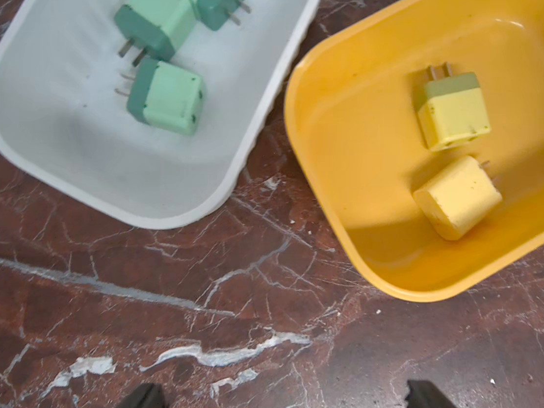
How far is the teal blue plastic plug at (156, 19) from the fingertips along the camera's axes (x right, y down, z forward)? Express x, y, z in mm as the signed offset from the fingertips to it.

(-94, -183, 147)

